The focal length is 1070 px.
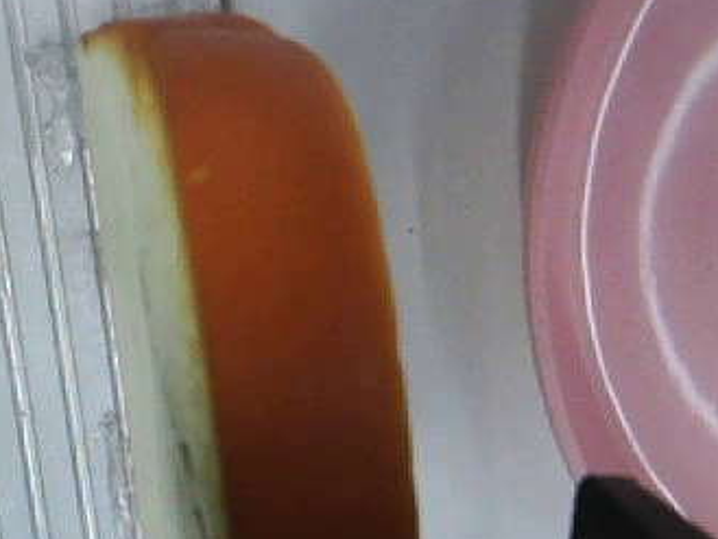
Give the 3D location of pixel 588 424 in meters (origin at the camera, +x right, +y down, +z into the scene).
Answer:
(0.045, 0.031, 0.218)

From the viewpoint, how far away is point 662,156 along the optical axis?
0.217 m

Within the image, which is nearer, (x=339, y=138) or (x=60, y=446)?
(x=339, y=138)

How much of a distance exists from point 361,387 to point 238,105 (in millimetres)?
28

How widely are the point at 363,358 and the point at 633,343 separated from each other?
141 millimetres

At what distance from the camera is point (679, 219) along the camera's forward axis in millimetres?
222

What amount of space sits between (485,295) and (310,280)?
14.1 cm

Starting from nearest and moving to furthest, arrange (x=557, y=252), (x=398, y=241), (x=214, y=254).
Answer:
(x=214, y=254)
(x=557, y=252)
(x=398, y=241)

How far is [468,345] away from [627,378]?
0.107ft

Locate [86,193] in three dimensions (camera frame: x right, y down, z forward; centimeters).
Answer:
(-5.8, -1.6, 22.4)

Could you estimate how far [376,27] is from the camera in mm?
221

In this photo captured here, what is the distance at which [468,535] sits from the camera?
0.239m

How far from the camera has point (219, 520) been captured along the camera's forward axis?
0.095 m

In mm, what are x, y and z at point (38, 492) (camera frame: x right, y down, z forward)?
(-71, 49, 234)

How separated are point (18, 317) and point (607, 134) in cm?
12.7

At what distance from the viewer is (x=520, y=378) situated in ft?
0.768

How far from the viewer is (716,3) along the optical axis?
0.212 m

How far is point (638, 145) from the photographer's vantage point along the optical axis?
21.5cm

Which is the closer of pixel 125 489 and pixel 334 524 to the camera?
pixel 334 524

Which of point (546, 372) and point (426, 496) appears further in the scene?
point (426, 496)

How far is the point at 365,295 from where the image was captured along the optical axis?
0.094 m

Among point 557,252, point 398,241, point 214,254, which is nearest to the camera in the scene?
point 214,254

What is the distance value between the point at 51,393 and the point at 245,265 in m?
0.154
